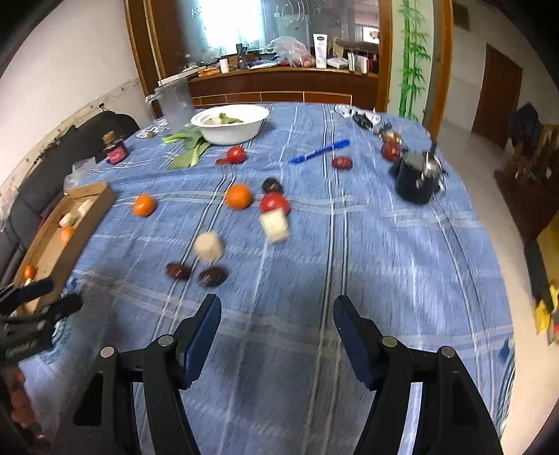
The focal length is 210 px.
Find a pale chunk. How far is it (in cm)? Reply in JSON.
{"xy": [208, 246], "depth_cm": 20.1}
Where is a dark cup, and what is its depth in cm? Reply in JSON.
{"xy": [415, 178], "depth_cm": 21.2}
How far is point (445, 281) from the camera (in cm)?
16.7
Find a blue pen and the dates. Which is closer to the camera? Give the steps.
Blue pen: pixel (320, 151), depth ≈ 32.5 cm
Dates: pixel (213, 276), depth ≈ 18.7 cm
Depths: 18.7 < 32.5
Closer to the camera: dates
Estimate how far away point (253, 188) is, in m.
0.283
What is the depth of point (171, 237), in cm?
24.0
